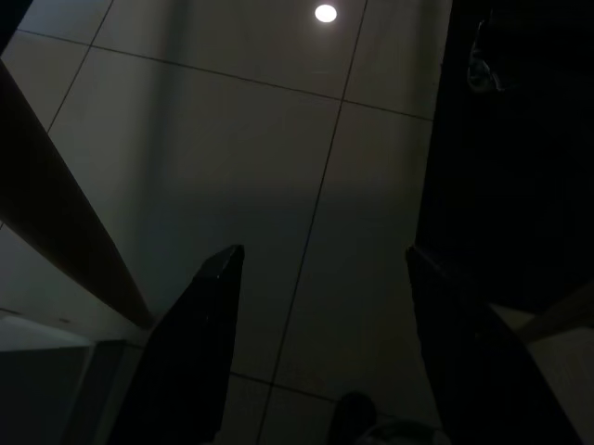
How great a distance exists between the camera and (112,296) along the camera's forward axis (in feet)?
1.475

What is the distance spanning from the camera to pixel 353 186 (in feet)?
2.672

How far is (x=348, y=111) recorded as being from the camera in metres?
0.865

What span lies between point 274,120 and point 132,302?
1.653 feet

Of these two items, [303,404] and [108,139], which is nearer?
[303,404]

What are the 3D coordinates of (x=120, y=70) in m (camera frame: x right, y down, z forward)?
(-0.419, -0.346, 0.875)

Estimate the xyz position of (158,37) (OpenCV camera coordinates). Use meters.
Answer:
(-0.340, -0.435, 0.899)

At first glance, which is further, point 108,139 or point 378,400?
point 108,139

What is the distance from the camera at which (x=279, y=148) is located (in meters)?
0.835

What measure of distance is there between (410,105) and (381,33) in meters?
0.205

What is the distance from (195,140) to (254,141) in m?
0.131

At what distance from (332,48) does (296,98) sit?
163 millimetres

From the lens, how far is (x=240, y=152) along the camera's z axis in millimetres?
831

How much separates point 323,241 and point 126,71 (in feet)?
1.977

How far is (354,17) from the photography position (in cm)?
93.3

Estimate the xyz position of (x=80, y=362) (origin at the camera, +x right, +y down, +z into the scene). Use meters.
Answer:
(-0.345, 0.223, 0.588)

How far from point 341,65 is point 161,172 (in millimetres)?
482

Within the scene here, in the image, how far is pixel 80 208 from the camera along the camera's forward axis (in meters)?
0.287

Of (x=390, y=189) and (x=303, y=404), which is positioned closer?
(x=303, y=404)

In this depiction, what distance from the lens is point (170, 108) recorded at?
0.856m

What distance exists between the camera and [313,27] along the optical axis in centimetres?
92.2
